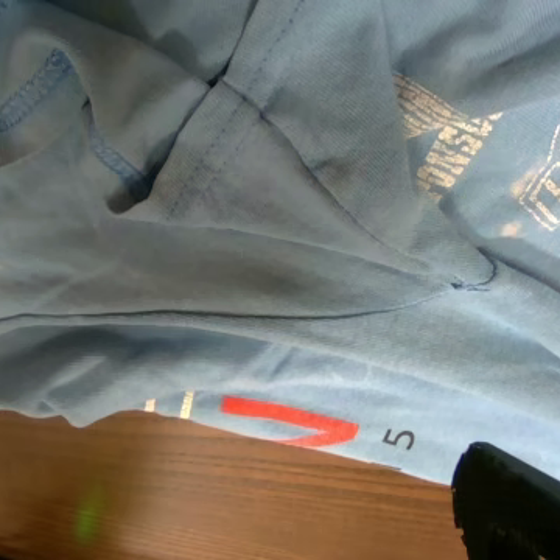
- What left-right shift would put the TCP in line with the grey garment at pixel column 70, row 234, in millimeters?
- left 49 mm
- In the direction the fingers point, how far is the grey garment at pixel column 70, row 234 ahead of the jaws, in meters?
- roughly 0.086 m
